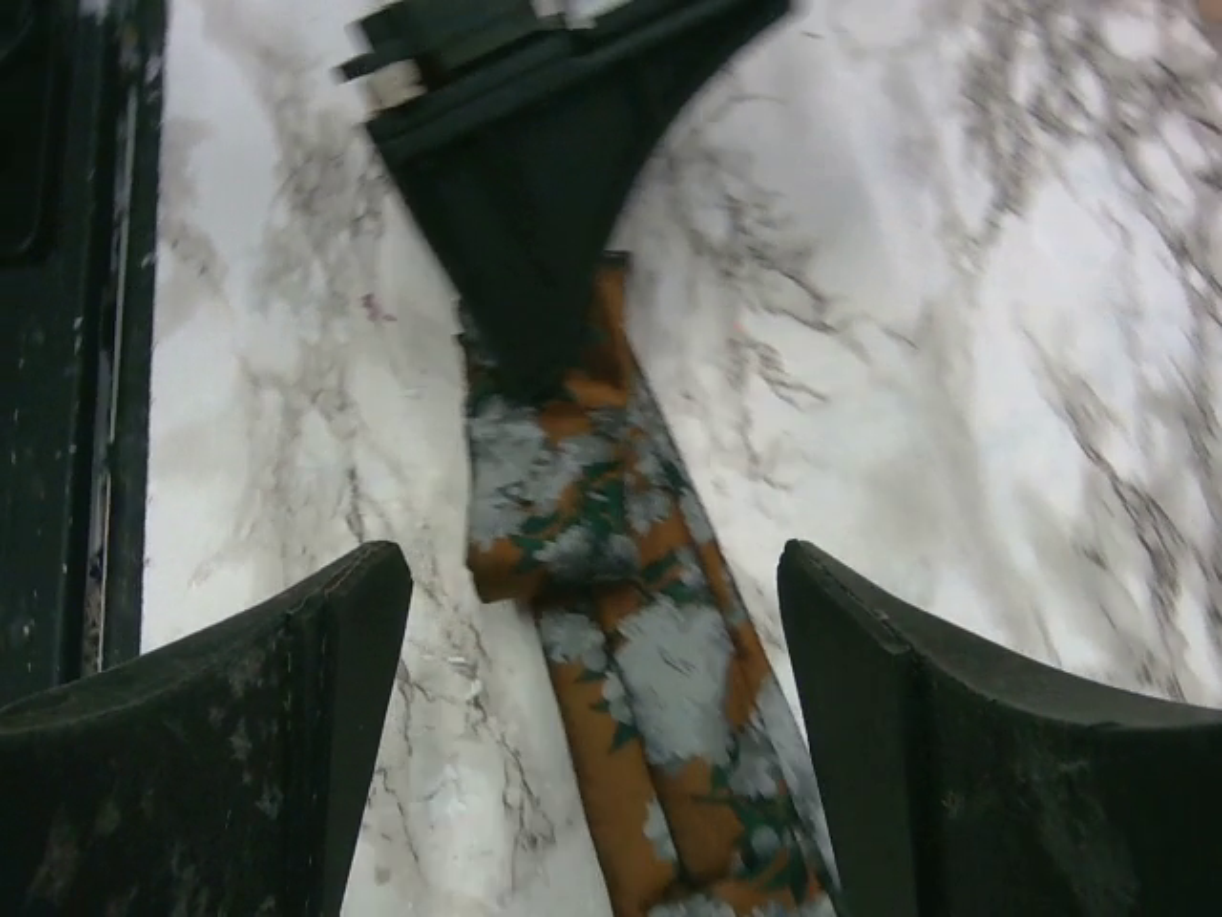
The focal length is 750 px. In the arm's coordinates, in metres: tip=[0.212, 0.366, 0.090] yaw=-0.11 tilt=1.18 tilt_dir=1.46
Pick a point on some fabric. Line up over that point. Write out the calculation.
Fabric: at (592, 533)
Where the gripper would land: (595, 598)
Offset right in the picture ~ 0.000 m
Offset up in the picture ~ 0.014 m
Picture right, in the arm's axes = (cos(yaw), sin(yaw)) = (cos(-0.11), sin(-0.11)) = (0.994, -0.110)
Picture up, in the arm's axes = (-sin(yaw), cos(yaw)) = (0.110, 0.994)
Move = offset right * picture right + offset up * picture up = 0.000 * (0.994, -0.110) + 0.014 * (0.110, 0.994) = (0.002, 0.014) m
Target = tip + move = (0.212, 0.366) + (0.002, 0.014) = (0.214, 0.380) m
Distance to move = sqrt(0.002**2 + 0.014**2) = 0.014 m
Lined up before moving (within 0.02 m)? 0.014 < 0.02, so yes
